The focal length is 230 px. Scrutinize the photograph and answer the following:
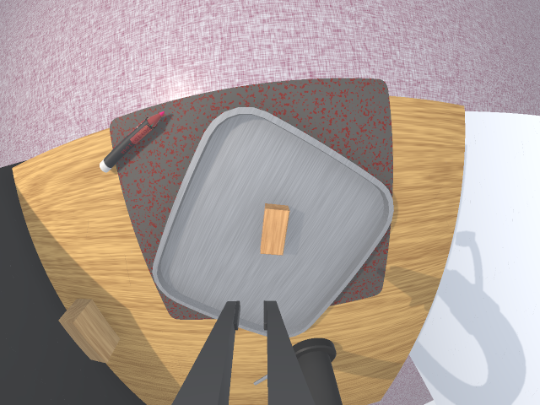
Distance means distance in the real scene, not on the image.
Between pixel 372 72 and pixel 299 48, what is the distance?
1.134ft

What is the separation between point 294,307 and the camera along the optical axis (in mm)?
318

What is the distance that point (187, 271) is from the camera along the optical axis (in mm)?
291

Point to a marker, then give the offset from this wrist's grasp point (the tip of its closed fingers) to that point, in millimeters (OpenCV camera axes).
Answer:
(130,142), offset (-152, -125, 109)

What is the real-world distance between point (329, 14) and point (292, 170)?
983 mm

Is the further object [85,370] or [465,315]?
[465,315]

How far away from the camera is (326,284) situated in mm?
306

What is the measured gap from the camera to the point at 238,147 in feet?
0.801

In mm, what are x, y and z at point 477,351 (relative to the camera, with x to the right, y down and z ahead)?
(543, 389, 322)

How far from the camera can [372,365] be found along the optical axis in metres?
0.402

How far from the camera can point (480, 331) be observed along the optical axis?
0.335m

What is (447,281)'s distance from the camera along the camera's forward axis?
0.503m

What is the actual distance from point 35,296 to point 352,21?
144.3cm

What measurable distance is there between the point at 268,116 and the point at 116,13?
1259 mm

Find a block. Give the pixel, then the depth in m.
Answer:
(274, 229), 0.253 m

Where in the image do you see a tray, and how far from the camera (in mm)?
(233, 219), 270 mm

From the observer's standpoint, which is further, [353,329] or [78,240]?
[353,329]

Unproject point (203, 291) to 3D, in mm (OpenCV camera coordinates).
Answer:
(-96, 129, 303)

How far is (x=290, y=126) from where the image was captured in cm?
22.6

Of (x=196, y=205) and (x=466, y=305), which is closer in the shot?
(x=196, y=205)
